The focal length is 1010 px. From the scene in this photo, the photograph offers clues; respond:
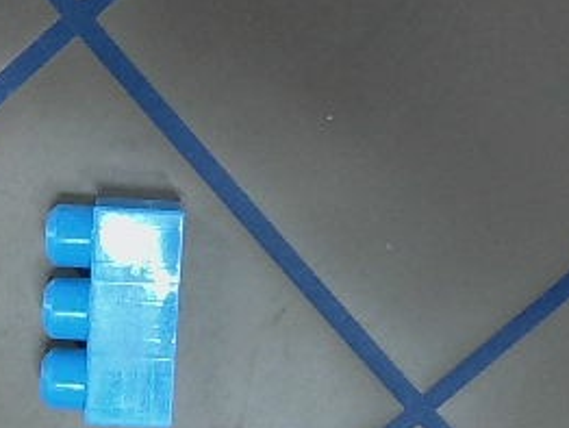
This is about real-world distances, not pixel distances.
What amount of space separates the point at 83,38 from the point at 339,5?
113 mm

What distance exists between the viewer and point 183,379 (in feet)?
1.511

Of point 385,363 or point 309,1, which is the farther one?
point 385,363

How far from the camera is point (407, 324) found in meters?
0.472

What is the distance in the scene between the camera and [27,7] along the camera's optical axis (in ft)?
1.396

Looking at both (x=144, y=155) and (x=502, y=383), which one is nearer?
(x=144, y=155)

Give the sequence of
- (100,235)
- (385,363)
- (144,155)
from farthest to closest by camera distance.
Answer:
1. (385,363)
2. (144,155)
3. (100,235)

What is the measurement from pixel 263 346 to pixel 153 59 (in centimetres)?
14.0

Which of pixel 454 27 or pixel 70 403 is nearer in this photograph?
pixel 70 403

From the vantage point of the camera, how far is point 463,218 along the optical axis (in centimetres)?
46.8

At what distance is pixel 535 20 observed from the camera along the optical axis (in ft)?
1.510

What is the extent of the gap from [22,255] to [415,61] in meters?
0.195

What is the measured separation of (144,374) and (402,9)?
19.5 cm

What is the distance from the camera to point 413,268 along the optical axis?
1.537 feet

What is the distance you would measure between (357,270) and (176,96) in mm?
114

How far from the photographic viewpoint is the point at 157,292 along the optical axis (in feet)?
1.379

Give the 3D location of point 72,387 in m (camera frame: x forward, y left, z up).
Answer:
(0.424, 0.091, -0.075)

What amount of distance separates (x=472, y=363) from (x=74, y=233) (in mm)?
195

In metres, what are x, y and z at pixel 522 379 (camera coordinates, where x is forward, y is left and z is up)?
(0.484, -0.110, -0.077)

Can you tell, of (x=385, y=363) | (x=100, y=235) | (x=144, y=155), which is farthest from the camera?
(x=385, y=363)

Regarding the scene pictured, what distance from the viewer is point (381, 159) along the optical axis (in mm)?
459

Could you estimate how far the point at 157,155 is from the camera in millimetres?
444

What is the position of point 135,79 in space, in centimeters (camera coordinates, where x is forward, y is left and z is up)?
(43.7, 6.5, 5.9)
